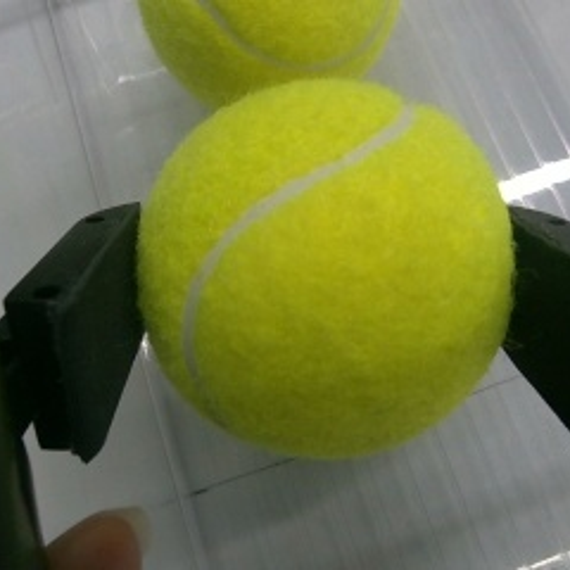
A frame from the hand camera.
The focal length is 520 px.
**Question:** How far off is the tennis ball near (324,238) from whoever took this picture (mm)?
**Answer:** The camera is 76 millimeters from the tennis ball near (324,238).

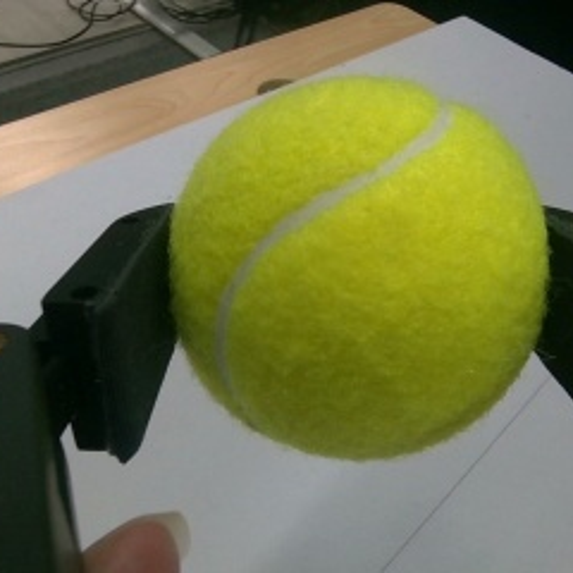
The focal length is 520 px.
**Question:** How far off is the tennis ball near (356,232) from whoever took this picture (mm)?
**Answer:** The camera is 76 millimeters from the tennis ball near (356,232).

